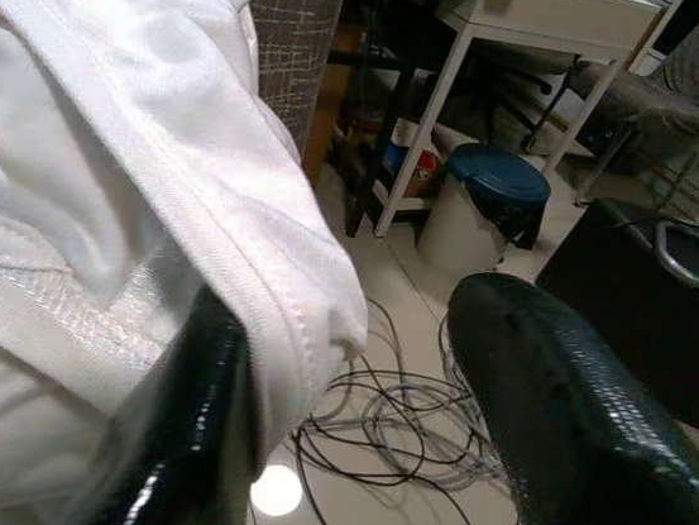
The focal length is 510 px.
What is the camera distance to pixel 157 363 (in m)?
0.07

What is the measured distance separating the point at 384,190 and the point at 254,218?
124.4 cm

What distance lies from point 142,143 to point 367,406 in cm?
93.7

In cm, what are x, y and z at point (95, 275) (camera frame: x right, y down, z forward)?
(-4.7, 0.2, 9.2)

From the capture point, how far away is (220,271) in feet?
0.25

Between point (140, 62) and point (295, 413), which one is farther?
point (140, 62)

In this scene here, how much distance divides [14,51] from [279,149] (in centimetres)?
5.7

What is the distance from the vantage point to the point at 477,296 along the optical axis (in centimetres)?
9.7

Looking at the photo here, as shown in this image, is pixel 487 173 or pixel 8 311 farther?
pixel 487 173

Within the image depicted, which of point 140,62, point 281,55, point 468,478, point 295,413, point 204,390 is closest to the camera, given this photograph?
point 204,390

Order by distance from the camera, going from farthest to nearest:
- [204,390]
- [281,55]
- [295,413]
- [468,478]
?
[468,478], [281,55], [295,413], [204,390]

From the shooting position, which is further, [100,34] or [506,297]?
[100,34]

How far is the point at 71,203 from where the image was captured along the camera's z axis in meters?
0.09

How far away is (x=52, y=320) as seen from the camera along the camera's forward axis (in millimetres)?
87

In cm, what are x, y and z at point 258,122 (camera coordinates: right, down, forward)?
(-2.1, -3.3, 11.8)

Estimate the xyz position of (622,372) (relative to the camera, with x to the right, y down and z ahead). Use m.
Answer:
(0.035, 0.014, 0.068)

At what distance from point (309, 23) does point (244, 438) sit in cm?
41.0

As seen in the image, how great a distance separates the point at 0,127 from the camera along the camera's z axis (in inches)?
3.64

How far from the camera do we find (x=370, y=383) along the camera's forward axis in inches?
39.94

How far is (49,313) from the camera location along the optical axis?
87 mm

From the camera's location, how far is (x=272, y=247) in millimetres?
86

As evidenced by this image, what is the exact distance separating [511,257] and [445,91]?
21.58 inches
